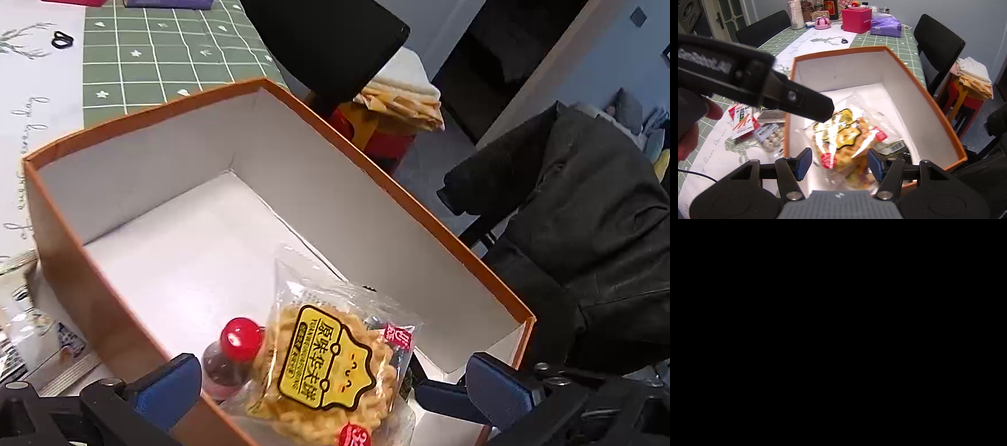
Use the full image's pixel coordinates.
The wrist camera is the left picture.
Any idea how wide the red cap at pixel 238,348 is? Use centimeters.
2.1 centimeters.

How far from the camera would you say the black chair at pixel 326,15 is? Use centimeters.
63.6 centimeters.

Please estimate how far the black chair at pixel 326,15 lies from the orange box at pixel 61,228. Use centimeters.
60.6 centimeters.

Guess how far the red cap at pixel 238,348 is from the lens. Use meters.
0.208 meters.

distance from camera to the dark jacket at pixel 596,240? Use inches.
22.5 inches.

